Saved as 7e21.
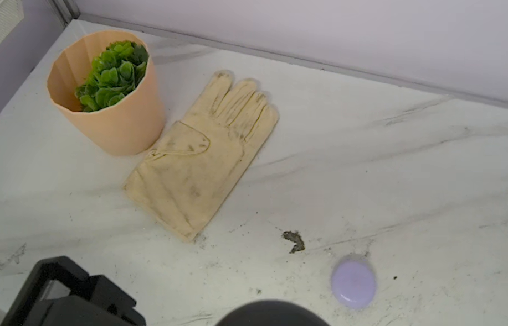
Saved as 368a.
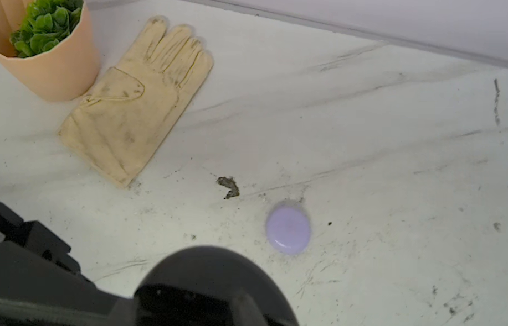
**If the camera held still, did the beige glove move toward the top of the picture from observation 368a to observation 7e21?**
No

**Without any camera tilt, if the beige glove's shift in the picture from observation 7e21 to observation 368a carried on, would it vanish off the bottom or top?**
Top

